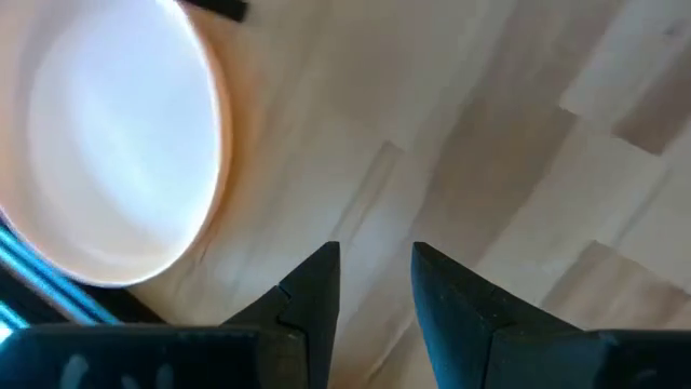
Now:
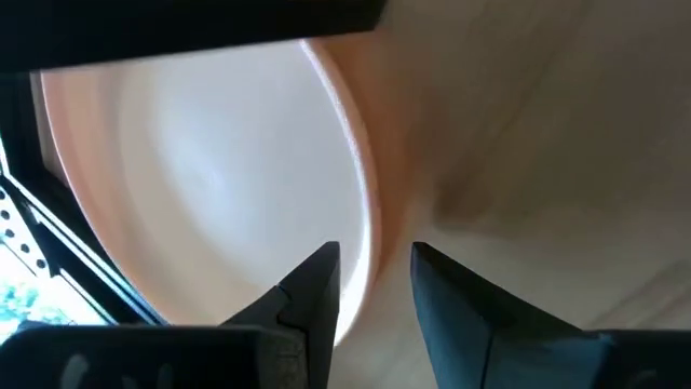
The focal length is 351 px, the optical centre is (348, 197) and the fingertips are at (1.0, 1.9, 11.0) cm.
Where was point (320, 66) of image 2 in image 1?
[199, 45]
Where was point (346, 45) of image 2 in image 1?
[220, 36]
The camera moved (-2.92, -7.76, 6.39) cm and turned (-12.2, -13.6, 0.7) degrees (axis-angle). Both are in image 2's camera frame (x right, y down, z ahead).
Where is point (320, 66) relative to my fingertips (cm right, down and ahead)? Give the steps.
Match in image 1: (199, 45)
Lens distortion: small
Corrected for the turn = (199, 45) rotated by (12.2, 13.6, -0.7) degrees = (276, -37)
Parallax in y = -37 − 66 = -103 px
Pixels from centre = -37 − 197 = -234 px
Depth = (focal length × move down − pixels from centre × move ahead) ÷ parallax = (351 × (-7.76) − (-234) × 6.39) ÷ (-103) = (-2723.76 − (-1495.26)) ÷ (-103) = -1228.5 ÷ (-103) = 11.9 cm
Right of the camera = (x − centre x) × depth ÷ focal length = (320 − 348) × 11.9 ÷ 351 = -0.9 cm
Down from the camera = (y − centre y) × depth ÷ focal length = (66 − 197) × 11.9 ÷ 351 = -4.4 cm
From the fingertips = (right, down, depth) − fingertips = (-0.9, -4.4, 11.9) − (1.0, 1.9, 11.0) = (-1.9, -6.3, 0.9) cm
Between the fingers? no
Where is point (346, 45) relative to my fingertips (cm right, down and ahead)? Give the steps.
Match in image 1: (220, 36)
Lens distortion: small
Corrected for the turn = (220, 36) rotated by (12.2, 13.6, -0.7) degrees = (296, -51)
Parallax in y = -51 − 45 = -96 px
Pixels from centre = -51 − 197 = -248 px
Depth = (focal length × move down − pixels from centre × move ahead) ÷ parallax = (351 × (-7.76) − (-248) × 6.39) ÷ (-96) = (-2723.76 − (-1584.72)) ÷ (-96) = -1139.04 ÷ (-96) = 11.9 cm
Right of the camera = (x − centre x) × depth ÷ focal length = (346 − 348) × 11.9 ÷ 351 = -0.1 cm
Down from the camera = (y − centre y) × depth ÷ focal length = (45 − 197) × 11.9 ÷ 351 = -5.2 cm
From the fingertips = (right, down, depth) − fingertips = (-0.1, -5.2, 11.9) − (1.0, 1.9, 11.0) = (-1.1, -7.1, 0.9) cm
Between the fingers? no
